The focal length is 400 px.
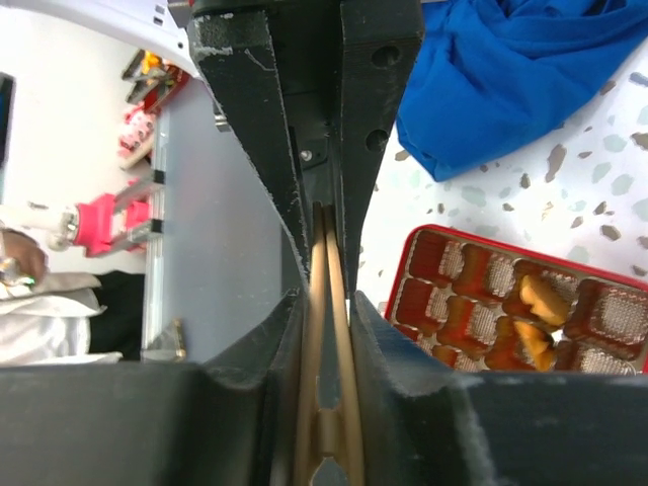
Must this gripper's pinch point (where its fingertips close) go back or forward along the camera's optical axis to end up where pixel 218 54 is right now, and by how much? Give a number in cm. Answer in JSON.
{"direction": "back", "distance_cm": 4.8}

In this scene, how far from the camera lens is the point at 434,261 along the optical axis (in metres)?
0.369

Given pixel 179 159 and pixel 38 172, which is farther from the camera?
pixel 38 172

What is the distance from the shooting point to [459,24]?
1.036 feet

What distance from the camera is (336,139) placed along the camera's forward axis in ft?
0.468

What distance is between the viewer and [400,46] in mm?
107

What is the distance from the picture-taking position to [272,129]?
0.126 metres

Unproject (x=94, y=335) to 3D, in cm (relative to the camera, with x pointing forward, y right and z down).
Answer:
(98.1, -59.0, 21.5)

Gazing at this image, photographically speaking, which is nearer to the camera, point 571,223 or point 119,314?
point 571,223

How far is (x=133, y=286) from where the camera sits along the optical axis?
1.086 metres

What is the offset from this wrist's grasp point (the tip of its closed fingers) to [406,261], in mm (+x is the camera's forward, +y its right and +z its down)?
(196, 66, -7)

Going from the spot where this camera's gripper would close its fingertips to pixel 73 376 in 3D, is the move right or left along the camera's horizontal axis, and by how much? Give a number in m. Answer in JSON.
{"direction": "left", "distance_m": 0.021}

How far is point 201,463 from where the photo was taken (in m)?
0.034

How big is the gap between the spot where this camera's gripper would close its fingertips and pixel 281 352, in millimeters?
63

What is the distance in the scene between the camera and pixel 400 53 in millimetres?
109

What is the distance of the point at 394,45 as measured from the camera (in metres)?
0.106

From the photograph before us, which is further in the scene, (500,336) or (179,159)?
(179,159)

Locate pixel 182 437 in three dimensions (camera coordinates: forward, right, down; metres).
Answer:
(0.031, -0.012, 0.015)

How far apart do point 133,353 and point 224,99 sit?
3.565 feet

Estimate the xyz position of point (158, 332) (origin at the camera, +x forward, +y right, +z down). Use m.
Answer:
(0.814, -0.356, 0.171)

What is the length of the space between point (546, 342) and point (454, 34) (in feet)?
0.821

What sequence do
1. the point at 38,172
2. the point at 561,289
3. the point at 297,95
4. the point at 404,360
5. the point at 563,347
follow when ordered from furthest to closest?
the point at 38,172
the point at 561,289
the point at 563,347
the point at 297,95
the point at 404,360

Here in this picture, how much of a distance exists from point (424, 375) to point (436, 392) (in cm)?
3.7

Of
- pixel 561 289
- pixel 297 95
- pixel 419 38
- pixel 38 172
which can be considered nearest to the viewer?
pixel 419 38

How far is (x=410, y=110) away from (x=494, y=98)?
2.63 inches

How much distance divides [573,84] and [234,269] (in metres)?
0.501

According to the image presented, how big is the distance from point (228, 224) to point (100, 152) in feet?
6.463
